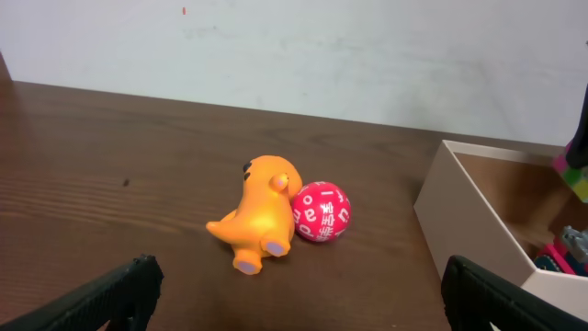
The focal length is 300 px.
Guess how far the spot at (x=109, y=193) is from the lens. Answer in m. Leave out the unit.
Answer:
0.351
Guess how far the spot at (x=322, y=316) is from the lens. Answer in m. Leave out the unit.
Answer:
0.255
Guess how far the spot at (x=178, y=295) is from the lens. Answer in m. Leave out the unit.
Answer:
0.255
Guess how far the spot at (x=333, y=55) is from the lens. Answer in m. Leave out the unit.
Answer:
0.548
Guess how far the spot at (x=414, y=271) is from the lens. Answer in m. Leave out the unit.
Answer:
0.307
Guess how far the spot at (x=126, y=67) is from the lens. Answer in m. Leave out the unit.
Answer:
0.571
